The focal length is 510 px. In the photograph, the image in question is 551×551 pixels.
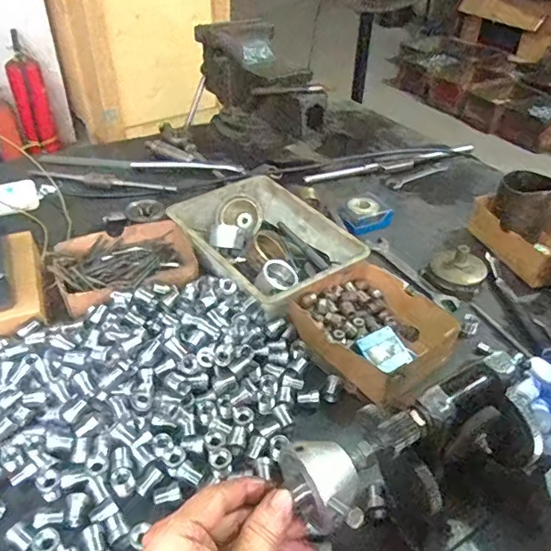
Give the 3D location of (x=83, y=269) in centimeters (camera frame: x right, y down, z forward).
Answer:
(-25.1, -0.8, 66.4)

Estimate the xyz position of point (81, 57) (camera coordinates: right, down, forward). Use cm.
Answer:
(-77.5, -87.1, 203.2)

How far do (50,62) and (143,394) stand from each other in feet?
6.880

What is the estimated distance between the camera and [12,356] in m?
0.522

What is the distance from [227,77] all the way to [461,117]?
199.4 cm

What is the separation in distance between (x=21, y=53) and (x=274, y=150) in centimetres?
157.6

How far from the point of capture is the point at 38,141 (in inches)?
87.83

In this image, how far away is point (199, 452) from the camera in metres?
0.486

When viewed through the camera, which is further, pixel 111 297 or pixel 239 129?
pixel 239 129

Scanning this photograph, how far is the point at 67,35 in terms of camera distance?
6.593ft

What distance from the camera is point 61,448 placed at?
0.480 metres

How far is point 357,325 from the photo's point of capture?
2.044 ft

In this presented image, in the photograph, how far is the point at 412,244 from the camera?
80.4 centimetres

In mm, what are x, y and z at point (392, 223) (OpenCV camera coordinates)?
(191, -85, 830)

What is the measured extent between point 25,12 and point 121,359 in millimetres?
2042

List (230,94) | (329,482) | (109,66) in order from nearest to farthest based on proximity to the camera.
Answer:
(329,482)
(230,94)
(109,66)

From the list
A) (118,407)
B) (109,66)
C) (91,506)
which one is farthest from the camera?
(109,66)

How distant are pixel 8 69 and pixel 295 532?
7.358 ft

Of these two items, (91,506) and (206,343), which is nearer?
(91,506)

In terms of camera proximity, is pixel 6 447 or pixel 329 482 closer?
pixel 329 482

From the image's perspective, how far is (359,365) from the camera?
548 mm

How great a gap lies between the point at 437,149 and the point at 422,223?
0.839 ft

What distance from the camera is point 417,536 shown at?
43.6cm
